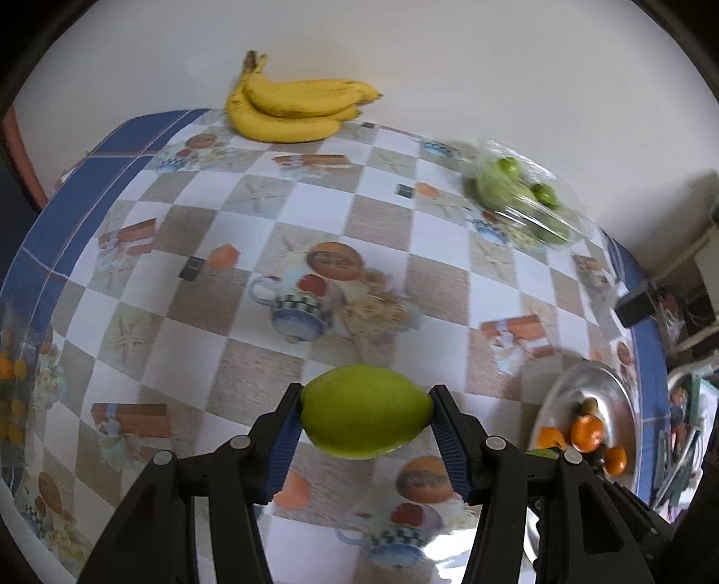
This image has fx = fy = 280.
Operator: The surface at (542, 310) and the surface at (313, 461): which one is nearer to the camera?
A) the surface at (542, 310)
B) the surface at (313, 461)
Robot: B
Operator: How far off is the surface at (381, 503) from whoever took this picture?
A) 167 millimetres
B) 112 millimetres
Robot: A
Operator: What depth does the camera see the surface at (570, 391) at?
A) 485 millimetres
B) 226 millimetres
C) 105 millimetres
D) 1044 millimetres
Robot: B
Operator: How far into the scene is the surface at (320, 399), counting from the camera?
A) 32 millimetres
B) 94 millimetres
C) 66 millimetres
D) 46 millimetres
Robot: B
